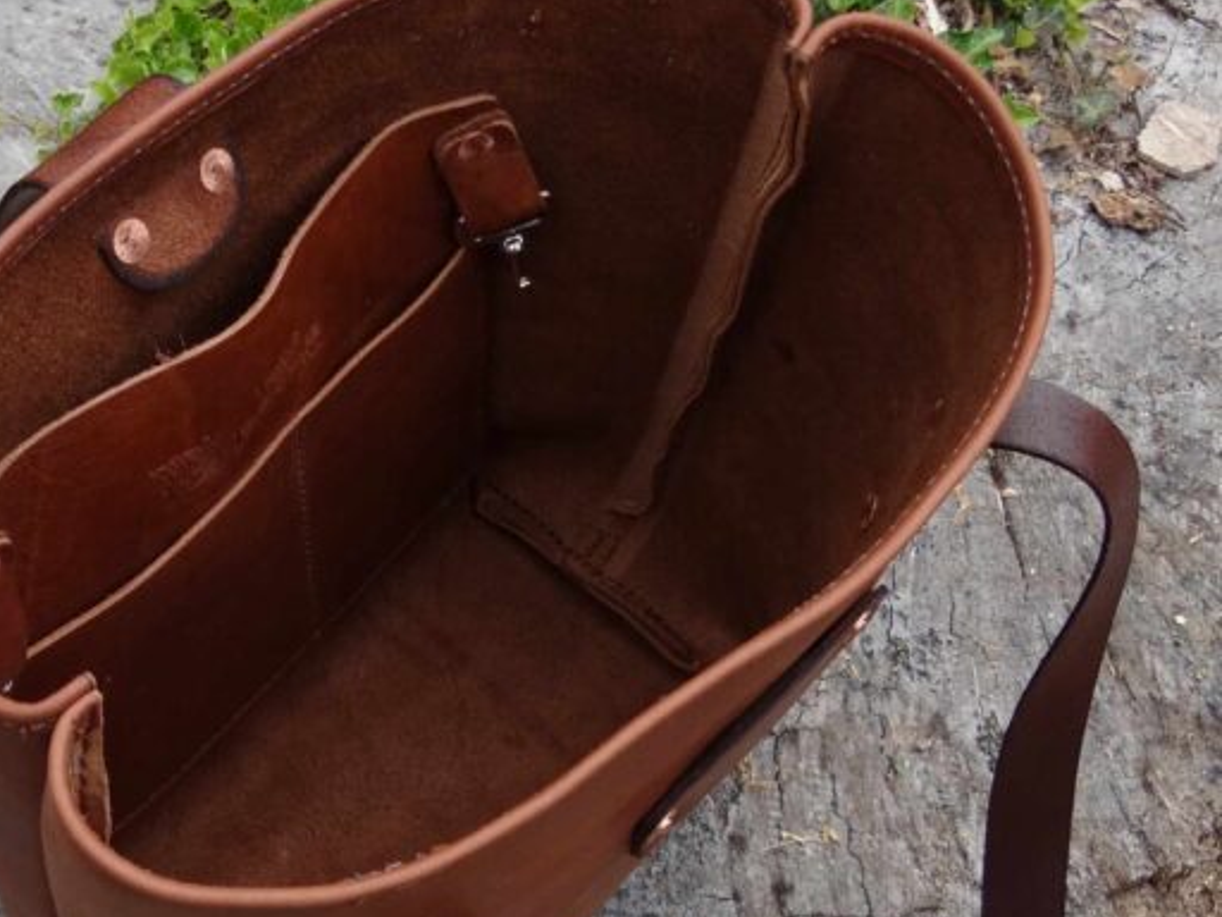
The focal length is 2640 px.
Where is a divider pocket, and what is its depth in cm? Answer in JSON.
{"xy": [204, 397], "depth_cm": 82.1}
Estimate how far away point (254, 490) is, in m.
0.851
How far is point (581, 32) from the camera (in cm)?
85.3
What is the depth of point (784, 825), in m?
0.913
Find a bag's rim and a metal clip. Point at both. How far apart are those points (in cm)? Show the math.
Bag's rim: pixel (215, 99), depth ≈ 79.2 cm
Metal clip: pixel (507, 242), depth ≈ 90.1 cm
Difference across the image ≈ 9.2 cm
Depth difference = 90.1 − 79.2 = 10.9 cm
Straight-line distance = √(difference across the image² + depth difference²) = √(9.2² + 10.9²) = 14.3 cm
